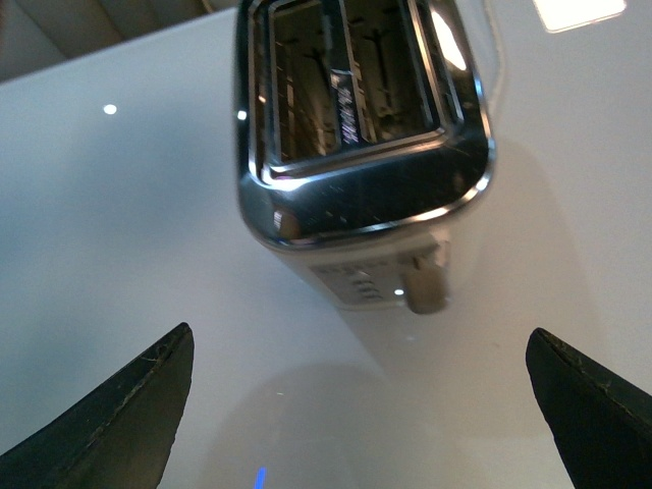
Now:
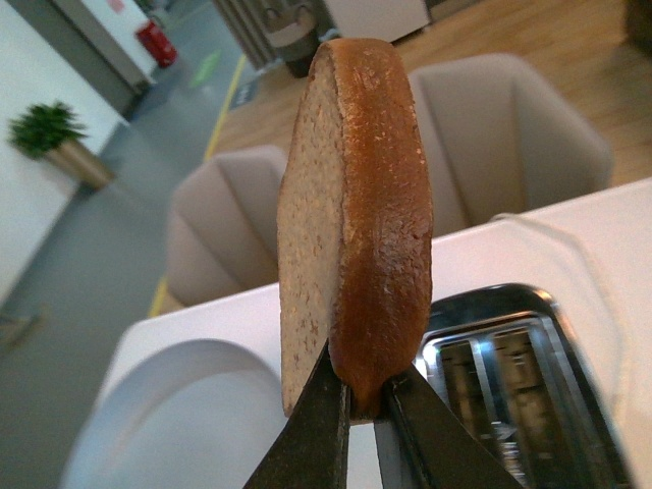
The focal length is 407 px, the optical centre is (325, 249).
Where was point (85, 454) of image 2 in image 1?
out of view
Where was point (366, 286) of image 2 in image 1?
moved
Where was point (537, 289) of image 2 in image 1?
out of view
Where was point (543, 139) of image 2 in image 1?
out of view
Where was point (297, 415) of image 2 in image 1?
on the gripper
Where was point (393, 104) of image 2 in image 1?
out of view
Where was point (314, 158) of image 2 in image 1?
out of view
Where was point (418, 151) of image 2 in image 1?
out of view
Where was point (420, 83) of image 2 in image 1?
out of view
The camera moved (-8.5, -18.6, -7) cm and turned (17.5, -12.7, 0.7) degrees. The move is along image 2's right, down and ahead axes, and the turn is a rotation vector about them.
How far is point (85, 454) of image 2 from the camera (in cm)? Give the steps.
Same point in image 1: out of view, so can't triangulate
Depth ≈ 32.4 cm
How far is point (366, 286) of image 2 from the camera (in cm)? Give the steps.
Same point in image 1: it moved, so can't triangulate
Depth ≈ 7.9 cm
